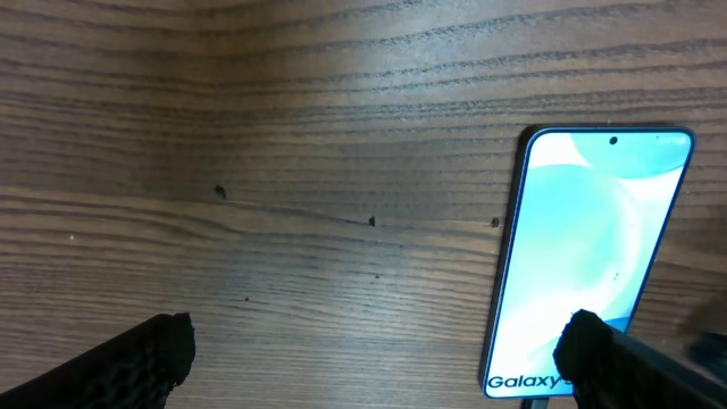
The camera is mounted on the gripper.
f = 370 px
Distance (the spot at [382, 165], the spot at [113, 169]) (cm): 11
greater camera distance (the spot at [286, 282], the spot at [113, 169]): spot at [286, 282]
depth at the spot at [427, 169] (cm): 16
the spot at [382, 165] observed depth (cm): 16
